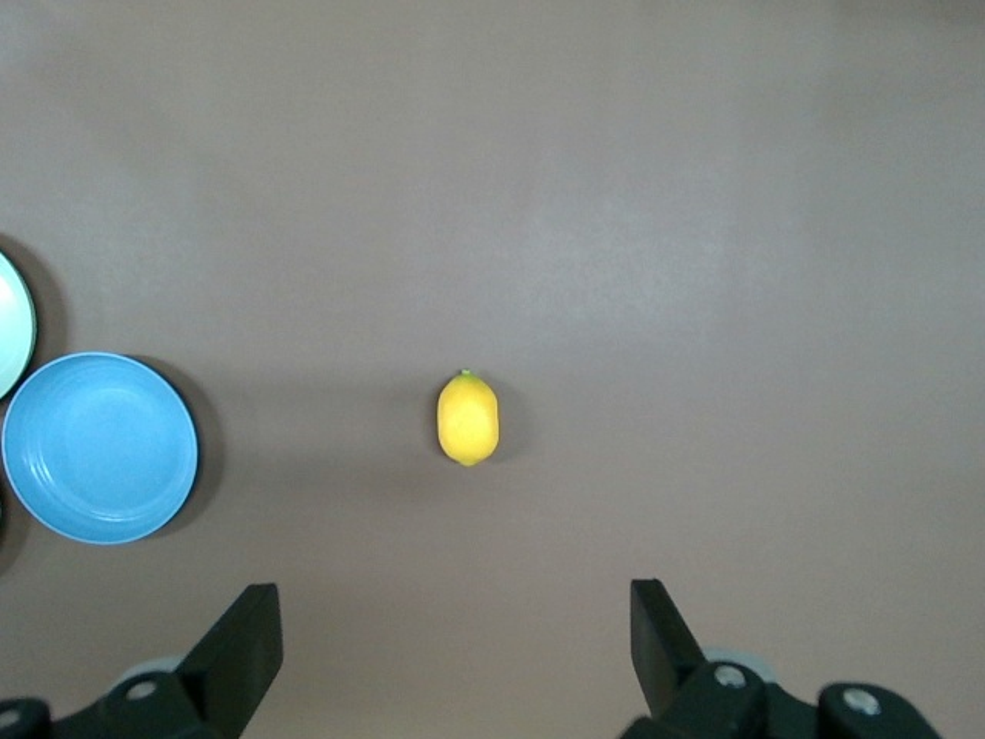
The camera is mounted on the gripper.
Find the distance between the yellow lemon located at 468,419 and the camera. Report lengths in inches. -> That's 21.5 inches.
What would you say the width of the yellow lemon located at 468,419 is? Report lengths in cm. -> About 6.0 centimetres, judging by the image.
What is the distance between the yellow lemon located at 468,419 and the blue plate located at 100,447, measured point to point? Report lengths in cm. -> Close to 38.9 centimetres.
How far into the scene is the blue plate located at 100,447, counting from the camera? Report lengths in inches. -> Roughly 24.0 inches.
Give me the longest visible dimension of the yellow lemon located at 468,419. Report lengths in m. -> Approximately 0.089 metres.
